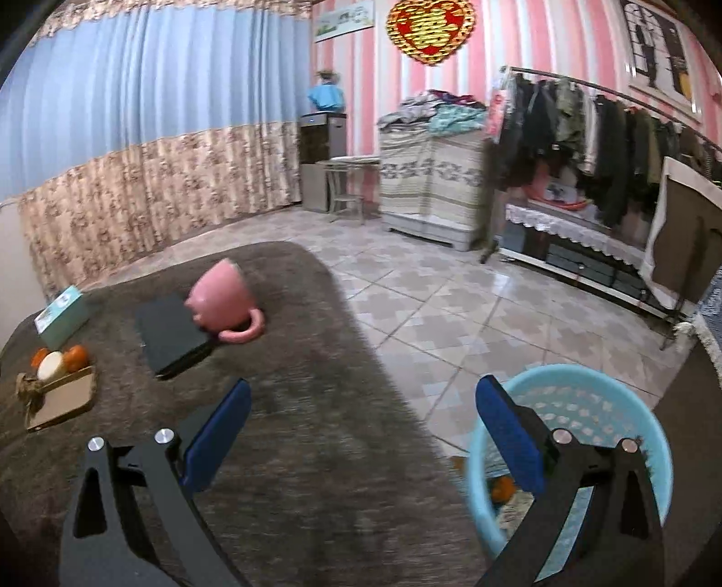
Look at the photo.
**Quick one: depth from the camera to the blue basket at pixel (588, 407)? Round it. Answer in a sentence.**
Seen from the camera, the blue basket at pixel (588, 407) lies at a depth of 23 centimeters.

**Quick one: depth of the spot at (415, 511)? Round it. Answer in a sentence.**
Seen from the camera, the spot at (415, 511) lies at a depth of 14 centimeters.

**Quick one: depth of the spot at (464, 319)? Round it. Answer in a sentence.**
Seen from the camera, the spot at (464, 319) lies at a depth of 117 centimeters.

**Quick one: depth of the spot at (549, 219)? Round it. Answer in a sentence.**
Seen from the camera, the spot at (549, 219) lies at a depth of 141 centimeters.

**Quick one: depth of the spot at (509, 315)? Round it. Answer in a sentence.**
Seen from the camera, the spot at (509, 315) lies at a depth of 119 centimeters.

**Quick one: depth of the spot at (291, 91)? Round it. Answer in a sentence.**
Seen from the camera, the spot at (291, 91) lies at a depth of 226 centimeters.

